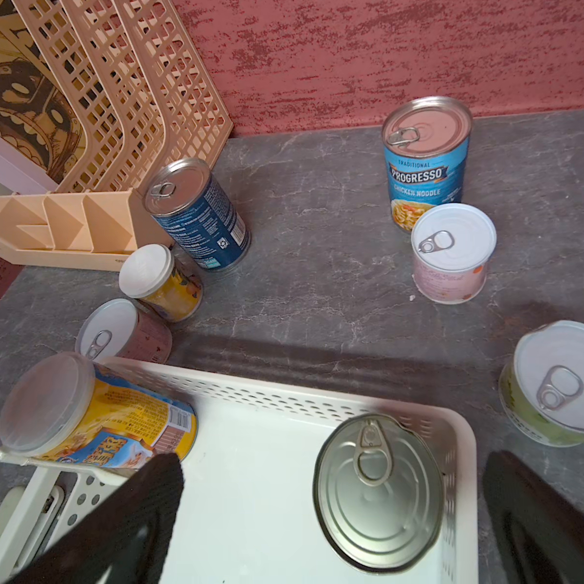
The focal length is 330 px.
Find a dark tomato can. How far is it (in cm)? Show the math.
Position in the image: (378, 491)
Opposite edges: (314, 490), (444, 497)
Apparent span = √((444 − 314)² + (497 − 490)²) = 130 px
Physical span ≈ 7.3 cm
Depth = focal length × physical span ÷ apparent span = 330 × 7.3 ÷ 130 = 18.5 cm
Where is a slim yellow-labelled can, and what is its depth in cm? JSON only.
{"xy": [103, 410], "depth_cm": 24.0}
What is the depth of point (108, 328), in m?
0.366
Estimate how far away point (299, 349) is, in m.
0.361
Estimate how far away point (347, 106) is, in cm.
53.9
